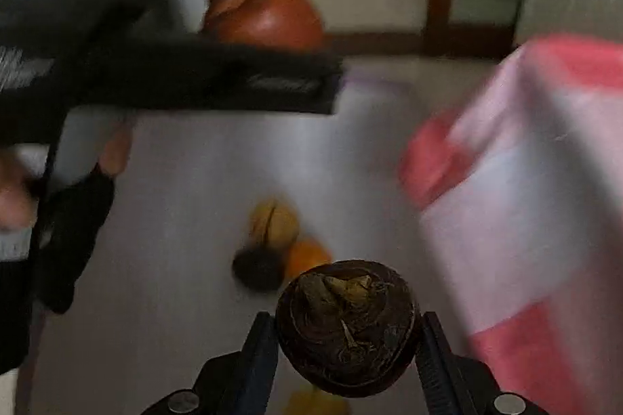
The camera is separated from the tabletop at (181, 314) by 13 in.
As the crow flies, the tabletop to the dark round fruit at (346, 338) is 10 in.
